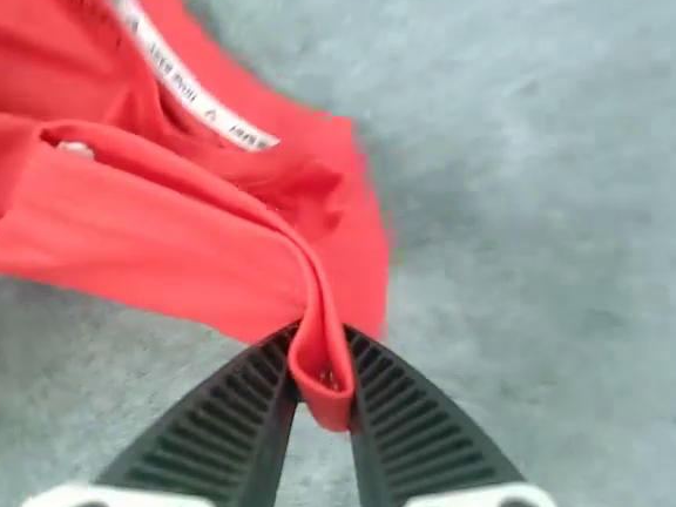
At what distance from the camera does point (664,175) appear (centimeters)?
28.1

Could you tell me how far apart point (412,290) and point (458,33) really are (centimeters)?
12.9

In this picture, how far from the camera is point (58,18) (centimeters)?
21.4

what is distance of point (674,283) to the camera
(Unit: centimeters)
28.8

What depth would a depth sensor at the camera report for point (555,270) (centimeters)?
27.8

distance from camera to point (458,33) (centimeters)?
25.8

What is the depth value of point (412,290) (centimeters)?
26.9

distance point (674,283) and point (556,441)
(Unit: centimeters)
10.7

